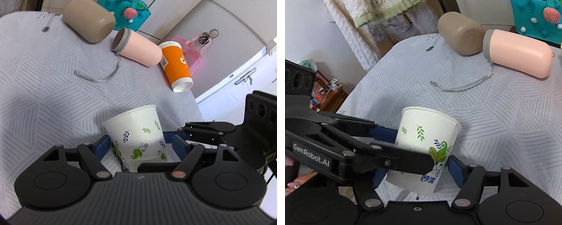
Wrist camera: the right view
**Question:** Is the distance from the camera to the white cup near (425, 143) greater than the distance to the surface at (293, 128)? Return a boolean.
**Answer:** true

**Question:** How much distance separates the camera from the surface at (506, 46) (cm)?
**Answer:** 19.0 cm

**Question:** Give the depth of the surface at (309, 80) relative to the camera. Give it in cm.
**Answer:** 14.2 cm

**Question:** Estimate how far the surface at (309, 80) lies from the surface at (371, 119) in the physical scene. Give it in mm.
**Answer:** 148 mm

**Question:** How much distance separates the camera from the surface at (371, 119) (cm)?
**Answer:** 27.4 cm

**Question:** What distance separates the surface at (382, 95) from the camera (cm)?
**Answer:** 30.7 cm

